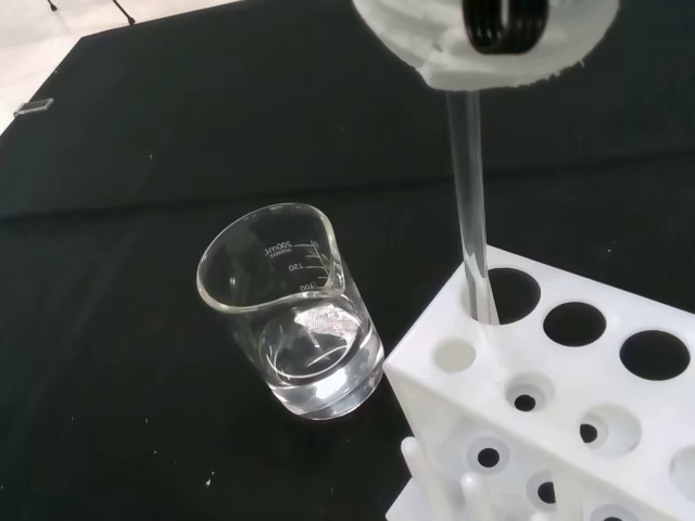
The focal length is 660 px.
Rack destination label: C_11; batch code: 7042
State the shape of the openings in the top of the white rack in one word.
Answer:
Round
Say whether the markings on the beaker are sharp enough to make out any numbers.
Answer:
Yes, some numbers on the beaker can be made out.
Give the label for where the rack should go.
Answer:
Label C_11
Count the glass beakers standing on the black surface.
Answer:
There is one glass beaker.
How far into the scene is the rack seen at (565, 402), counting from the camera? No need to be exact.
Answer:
223 millimeters.
